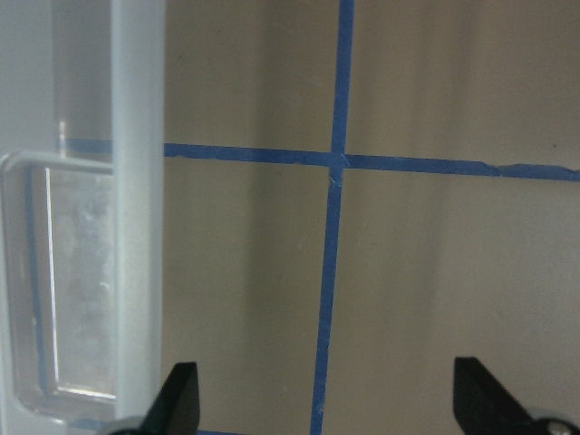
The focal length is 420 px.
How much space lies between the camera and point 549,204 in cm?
29.6

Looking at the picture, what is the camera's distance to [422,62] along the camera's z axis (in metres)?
0.28

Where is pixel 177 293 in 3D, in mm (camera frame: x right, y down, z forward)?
(-90, 58, 331)

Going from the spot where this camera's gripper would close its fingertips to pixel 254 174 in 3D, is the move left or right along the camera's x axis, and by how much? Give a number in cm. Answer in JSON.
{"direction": "left", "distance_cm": 3.9}

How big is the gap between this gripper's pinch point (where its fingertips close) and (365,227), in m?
0.16

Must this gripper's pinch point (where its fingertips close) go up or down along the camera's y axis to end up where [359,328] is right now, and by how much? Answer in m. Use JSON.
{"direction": "down", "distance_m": 0.027}

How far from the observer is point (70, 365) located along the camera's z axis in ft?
1.15

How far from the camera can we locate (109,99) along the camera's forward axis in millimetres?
303

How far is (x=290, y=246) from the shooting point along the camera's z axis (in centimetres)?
31.7

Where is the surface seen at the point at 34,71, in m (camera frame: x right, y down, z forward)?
(-0.185, -0.107, 0.302)

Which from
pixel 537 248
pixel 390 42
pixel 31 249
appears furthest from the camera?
pixel 31 249

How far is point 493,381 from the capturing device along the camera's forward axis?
0.12 meters

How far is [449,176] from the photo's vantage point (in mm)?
298

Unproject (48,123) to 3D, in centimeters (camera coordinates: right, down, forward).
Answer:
(-17.9, -7.0, 30.9)

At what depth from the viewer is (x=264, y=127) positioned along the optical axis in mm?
300

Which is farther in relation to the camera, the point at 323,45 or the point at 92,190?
the point at 92,190

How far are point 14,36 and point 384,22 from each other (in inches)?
10.22

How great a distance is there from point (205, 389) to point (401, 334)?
6.54 inches

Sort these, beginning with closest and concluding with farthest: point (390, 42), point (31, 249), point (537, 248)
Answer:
point (390, 42), point (537, 248), point (31, 249)

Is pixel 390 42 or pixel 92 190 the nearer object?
pixel 390 42

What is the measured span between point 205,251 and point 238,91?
121mm

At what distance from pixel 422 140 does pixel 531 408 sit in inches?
9.04

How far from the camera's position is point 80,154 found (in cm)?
31.2

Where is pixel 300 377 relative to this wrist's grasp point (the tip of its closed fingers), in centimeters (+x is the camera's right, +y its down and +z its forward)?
(-0.5, 7.0, 17.9)

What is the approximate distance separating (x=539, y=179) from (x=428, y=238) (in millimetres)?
86

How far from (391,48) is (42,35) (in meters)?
0.24
